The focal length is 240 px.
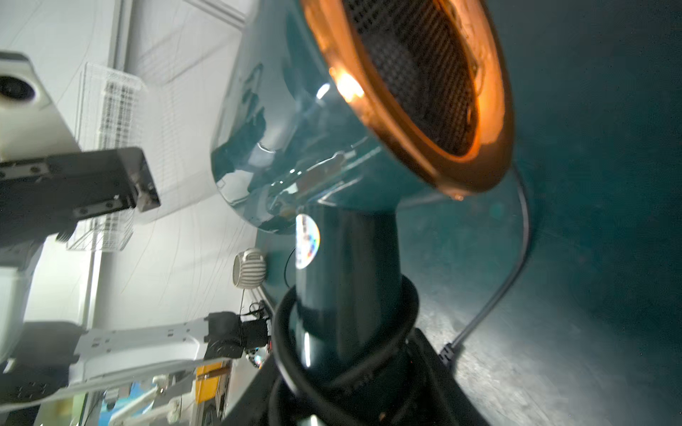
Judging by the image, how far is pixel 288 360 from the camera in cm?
6.9

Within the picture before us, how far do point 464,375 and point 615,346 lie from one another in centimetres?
11.8

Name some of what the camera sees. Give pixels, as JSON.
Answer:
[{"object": "cord", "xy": [371, 369]}]

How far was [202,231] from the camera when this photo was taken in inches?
30.61

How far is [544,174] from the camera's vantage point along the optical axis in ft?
0.659

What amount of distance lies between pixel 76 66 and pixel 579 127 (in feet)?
3.139

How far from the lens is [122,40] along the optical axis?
603mm

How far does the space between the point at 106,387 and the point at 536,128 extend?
0.754 meters

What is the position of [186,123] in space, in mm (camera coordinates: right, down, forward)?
(-482, -231, 707)

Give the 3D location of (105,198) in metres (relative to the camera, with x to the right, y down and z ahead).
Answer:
(-0.257, -0.009, 0.251)

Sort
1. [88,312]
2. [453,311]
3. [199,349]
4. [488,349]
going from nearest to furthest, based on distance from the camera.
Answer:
[488,349], [453,311], [199,349], [88,312]

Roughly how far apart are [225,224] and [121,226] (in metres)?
0.257

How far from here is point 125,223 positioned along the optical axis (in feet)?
2.117

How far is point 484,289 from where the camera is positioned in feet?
0.743

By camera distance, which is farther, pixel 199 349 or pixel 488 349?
pixel 199 349

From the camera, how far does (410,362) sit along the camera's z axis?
3.13 inches

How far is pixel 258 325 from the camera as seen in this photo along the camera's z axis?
23.55 inches

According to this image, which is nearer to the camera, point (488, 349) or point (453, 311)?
point (488, 349)
